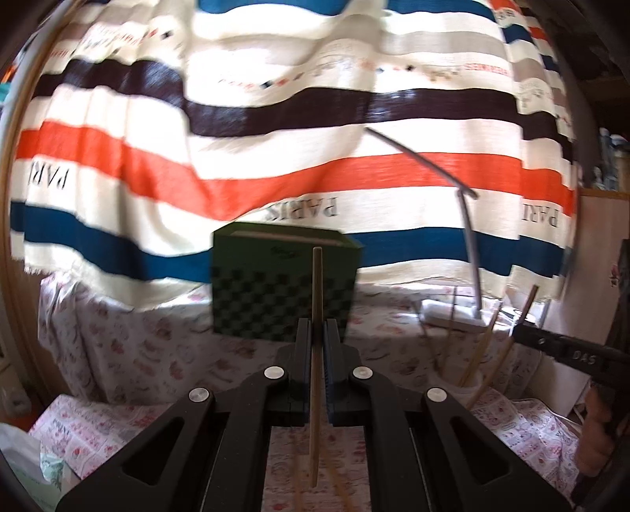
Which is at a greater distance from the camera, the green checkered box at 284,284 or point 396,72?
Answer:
Point 396,72 is deeper.
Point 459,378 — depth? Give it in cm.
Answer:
Looks like 32.2 centimeters.
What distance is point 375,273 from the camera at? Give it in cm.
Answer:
Somewhere near 43.6 centimeters.
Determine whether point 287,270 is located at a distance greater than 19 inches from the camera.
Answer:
nope
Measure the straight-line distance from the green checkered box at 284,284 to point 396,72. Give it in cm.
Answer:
43.4 centimeters
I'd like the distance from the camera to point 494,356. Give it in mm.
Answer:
The depth is 377 millimeters.
